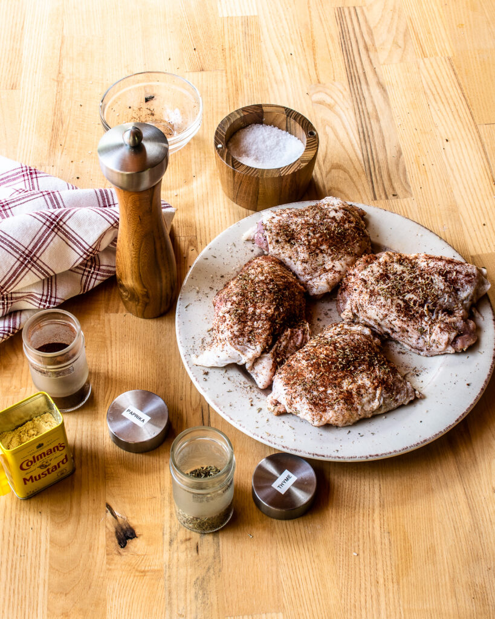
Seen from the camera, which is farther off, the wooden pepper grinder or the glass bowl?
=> the glass bowl
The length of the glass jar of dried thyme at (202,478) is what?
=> 3 inches
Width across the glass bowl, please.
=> 4 inches
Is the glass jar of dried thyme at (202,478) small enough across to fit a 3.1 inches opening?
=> yes
